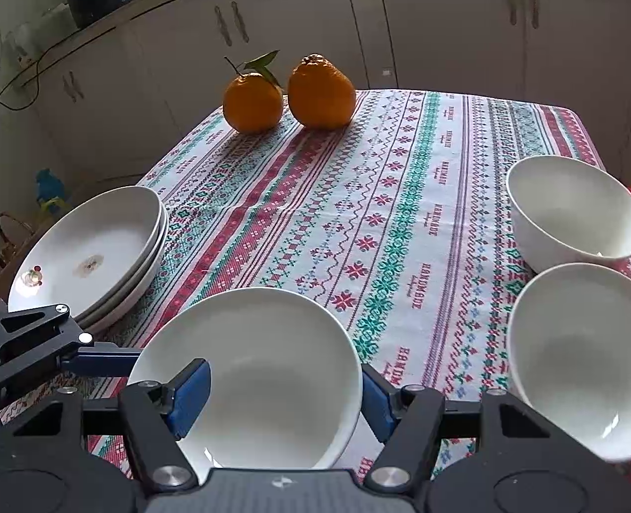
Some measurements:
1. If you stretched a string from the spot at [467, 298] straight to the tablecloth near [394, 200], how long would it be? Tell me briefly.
roughly 119 mm
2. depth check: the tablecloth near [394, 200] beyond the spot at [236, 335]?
Yep
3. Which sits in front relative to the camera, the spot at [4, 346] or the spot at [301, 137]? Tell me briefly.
The spot at [4, 346].
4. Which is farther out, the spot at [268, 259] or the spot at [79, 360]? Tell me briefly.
The spot at [268, 259] sits farther back.
